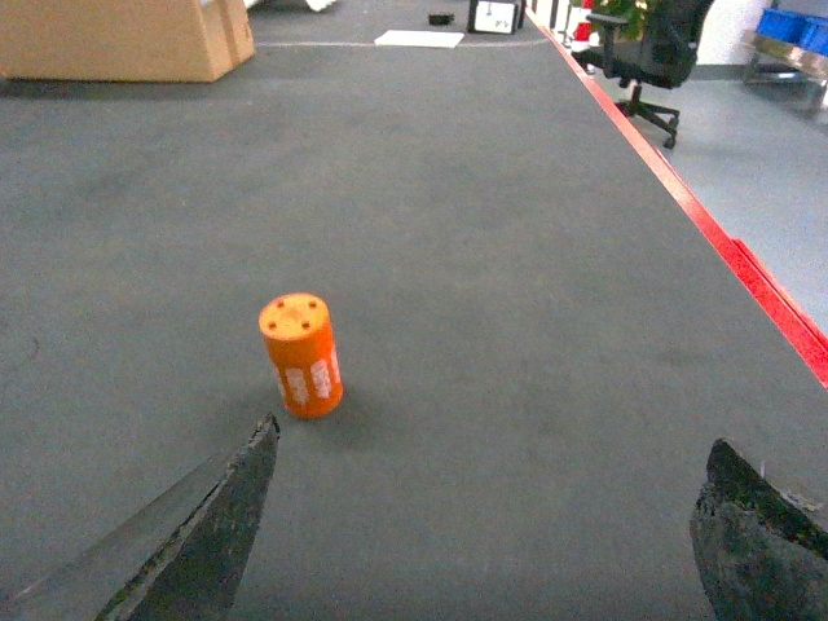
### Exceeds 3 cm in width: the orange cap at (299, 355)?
Yes.

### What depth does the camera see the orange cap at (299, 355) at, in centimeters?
Approximately 33.6 cm.

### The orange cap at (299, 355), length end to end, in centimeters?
Roughly 9.2 cm.

